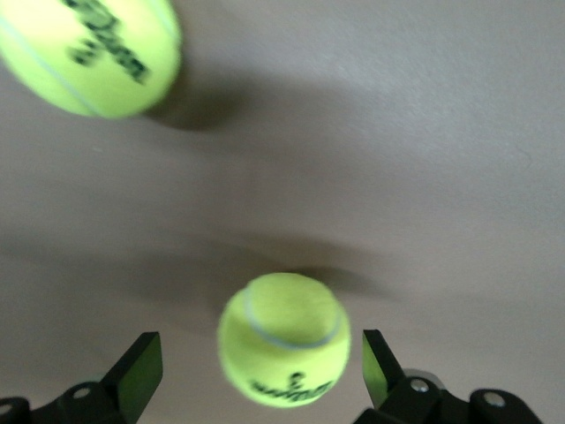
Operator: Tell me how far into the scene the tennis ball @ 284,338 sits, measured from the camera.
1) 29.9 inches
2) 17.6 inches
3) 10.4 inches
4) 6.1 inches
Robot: 4) 6.1 inches
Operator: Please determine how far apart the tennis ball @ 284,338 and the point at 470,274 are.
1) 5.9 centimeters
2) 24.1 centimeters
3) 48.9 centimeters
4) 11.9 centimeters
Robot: 4) 11.9 centimeters
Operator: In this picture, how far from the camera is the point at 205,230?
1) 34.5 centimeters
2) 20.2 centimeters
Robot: 2) 20.2 centimeters
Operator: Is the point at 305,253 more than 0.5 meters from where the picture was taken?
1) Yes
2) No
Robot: 2) No
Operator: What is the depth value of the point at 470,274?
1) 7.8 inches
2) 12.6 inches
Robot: 1) 7.8 inches
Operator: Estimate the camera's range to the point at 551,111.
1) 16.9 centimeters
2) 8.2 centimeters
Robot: 1) 16.9 centimeters
